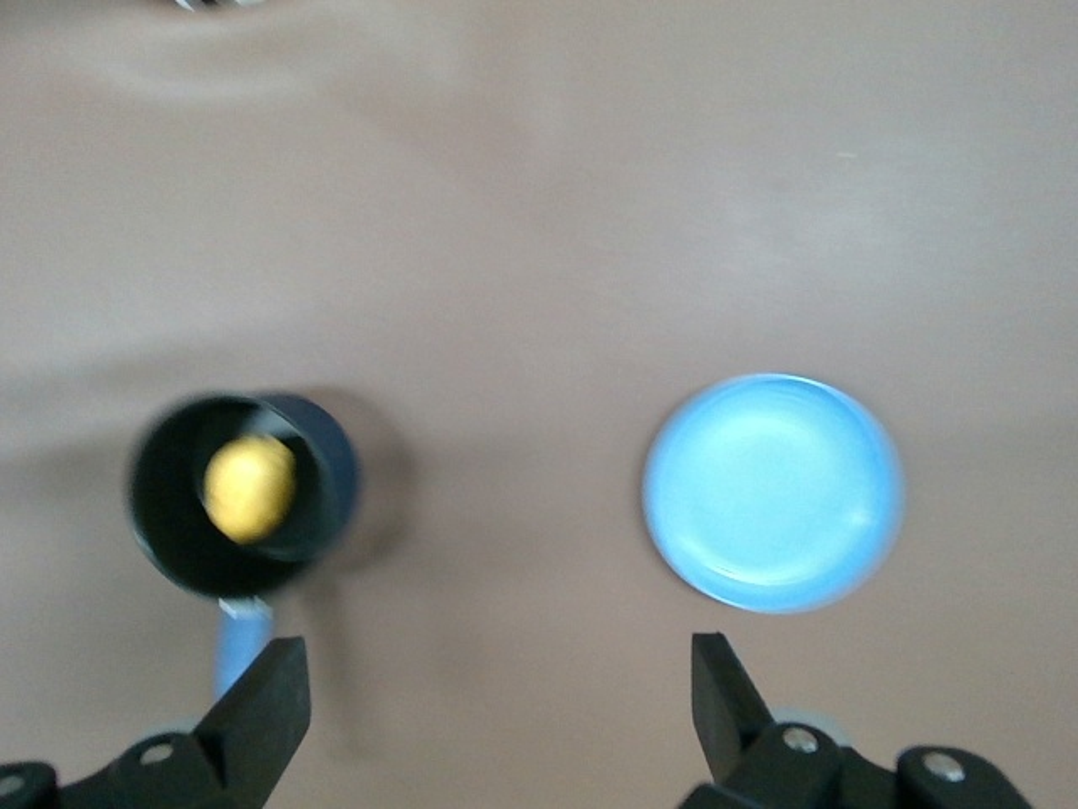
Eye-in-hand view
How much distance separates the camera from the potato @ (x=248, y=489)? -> 54.5 cm
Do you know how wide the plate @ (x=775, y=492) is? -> 21.8 cm
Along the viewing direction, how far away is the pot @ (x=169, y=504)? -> 56.3 cm
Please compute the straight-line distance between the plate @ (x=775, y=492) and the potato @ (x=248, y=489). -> 44.3 cm
